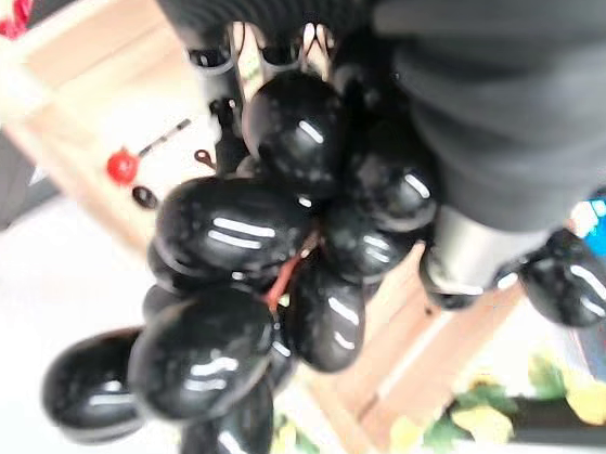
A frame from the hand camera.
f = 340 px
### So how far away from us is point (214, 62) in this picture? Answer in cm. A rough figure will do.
About 12 cm from the camera.

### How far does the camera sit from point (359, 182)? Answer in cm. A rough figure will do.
Somewhere near 7 cm.

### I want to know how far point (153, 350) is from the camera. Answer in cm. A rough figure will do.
It's roughly 6 cm from the lens.

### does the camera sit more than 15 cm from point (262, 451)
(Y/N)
N.

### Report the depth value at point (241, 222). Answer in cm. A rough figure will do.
Approximately 7 cm.

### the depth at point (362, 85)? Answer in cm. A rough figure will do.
Somewhere near 8 cm.

